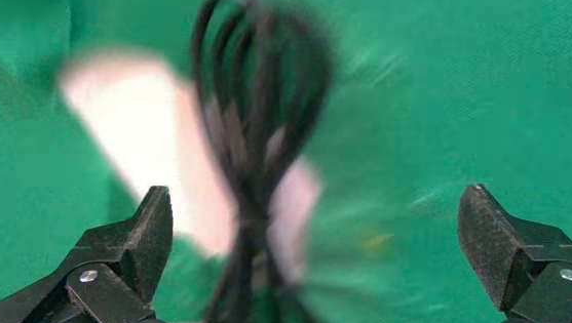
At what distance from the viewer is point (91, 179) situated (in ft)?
0.79

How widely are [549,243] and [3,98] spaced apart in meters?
0.27

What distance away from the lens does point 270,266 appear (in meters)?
0.20

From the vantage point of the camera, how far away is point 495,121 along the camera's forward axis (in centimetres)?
17.8

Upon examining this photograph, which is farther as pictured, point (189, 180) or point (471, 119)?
point (189, 180)

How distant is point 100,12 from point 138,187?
0.286 ft

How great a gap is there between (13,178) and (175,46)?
12.9 cm

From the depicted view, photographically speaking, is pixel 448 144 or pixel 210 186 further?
pixel 210 186

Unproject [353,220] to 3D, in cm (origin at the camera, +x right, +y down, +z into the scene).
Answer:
(3.0, 2.6, 19.5)

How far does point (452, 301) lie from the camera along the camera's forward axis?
18.9 cm

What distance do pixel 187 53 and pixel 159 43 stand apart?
0.049 feet

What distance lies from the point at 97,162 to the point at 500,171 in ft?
0.64

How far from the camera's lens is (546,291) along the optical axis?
0.10 metres

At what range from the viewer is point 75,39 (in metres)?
0.23

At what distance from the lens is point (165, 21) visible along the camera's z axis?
211 mm

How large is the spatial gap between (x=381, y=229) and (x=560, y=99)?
3.40 inches

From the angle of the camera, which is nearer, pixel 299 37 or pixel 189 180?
pixel 299 37

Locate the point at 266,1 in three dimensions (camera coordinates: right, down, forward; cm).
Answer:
(-0.8, -6.9, 19.5)

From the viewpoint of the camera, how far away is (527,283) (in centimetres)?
11.2

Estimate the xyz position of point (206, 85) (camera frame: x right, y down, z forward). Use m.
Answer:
(-0.036, -0.035, 0.207)

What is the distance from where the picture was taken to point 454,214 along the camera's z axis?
0.602ft
